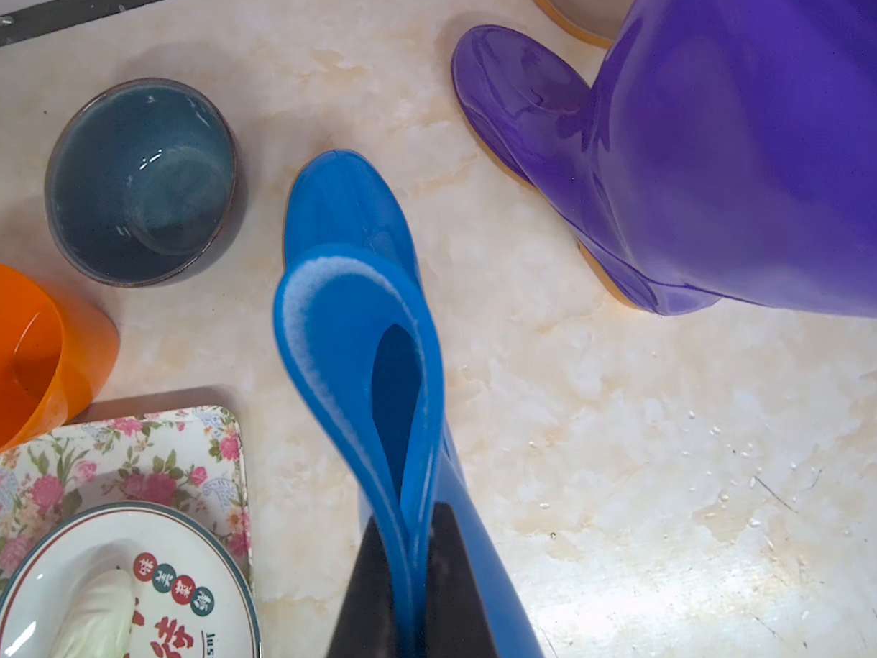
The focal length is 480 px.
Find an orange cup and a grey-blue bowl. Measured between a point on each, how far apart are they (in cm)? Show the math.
Orange cup: pixel (10, 350), depth ≈ 38.5 cm
Grey-blue bowl: pixel (144, 155), depth ≈ 37.9 cm
Gap across the image ≈ 18.2 cm
Depth gap = 38.5 − 37.9 = 0.6 cm
Distance = √(gap across the image² + depth gap²) = √(18.2² + 0.6²) = 18.2 cm
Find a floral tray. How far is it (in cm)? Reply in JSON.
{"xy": [168, 458], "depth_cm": 37.0}
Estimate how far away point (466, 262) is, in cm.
37.5
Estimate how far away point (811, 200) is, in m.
0.151
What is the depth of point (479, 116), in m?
0.357
